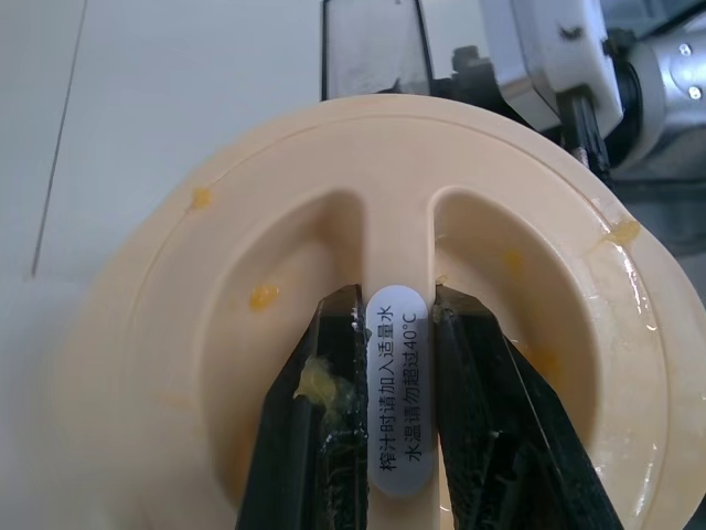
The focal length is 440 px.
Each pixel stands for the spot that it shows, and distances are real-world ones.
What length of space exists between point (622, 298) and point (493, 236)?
0.03 meters

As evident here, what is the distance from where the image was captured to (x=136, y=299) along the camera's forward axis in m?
0.09

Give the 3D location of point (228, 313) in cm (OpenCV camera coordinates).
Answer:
(-2.8, 1.1, 10.0)

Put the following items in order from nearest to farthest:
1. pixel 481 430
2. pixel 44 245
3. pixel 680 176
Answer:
pixel 481 430, pixel 680 176, pixel 44 245

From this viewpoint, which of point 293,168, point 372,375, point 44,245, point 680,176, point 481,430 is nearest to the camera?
point 481,430

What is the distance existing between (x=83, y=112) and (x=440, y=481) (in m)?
0.32

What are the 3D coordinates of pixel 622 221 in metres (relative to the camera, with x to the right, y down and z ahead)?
(0.066, -0.011, 0.105)

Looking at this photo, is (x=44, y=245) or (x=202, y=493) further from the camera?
(x=44, y=245)

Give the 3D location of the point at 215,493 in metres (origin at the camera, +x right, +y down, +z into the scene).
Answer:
(-0.027, 0.045, 0.085)

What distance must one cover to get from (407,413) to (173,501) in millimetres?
49

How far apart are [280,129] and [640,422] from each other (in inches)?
4.25

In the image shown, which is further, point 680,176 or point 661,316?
point 680,176

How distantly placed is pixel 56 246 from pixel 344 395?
0.896 ft

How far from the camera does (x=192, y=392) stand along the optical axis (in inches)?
3.49

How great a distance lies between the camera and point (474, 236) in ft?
0.38

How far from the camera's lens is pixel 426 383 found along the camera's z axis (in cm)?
8.4

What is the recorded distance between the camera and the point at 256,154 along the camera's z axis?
0.11 metres

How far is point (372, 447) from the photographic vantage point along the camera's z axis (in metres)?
0.08

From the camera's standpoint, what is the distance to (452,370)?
0.242 feet

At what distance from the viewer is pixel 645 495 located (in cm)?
8.5

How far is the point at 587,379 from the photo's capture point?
0.10 m

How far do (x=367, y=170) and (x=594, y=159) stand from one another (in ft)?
0.25

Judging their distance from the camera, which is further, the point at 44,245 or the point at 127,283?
the point at 44,245
